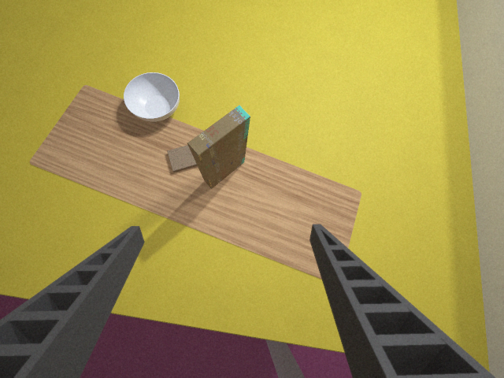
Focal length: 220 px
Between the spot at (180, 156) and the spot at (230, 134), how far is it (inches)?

7.6 inches

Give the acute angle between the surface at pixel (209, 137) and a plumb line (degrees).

90 deg

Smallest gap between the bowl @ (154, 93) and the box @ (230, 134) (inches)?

5.7 inches

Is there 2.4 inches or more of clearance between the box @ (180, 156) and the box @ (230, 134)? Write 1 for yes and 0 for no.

0

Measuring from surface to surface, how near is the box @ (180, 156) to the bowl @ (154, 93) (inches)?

2.5 inches

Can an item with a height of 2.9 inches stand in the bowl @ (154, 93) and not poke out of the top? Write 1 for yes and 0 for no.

0

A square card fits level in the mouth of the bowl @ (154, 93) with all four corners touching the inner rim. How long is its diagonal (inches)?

4.2 inches

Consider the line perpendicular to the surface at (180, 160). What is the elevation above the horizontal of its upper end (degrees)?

90 deg

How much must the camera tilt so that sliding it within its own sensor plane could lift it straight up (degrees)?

75 deg

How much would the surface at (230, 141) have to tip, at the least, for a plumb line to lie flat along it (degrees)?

0 deg

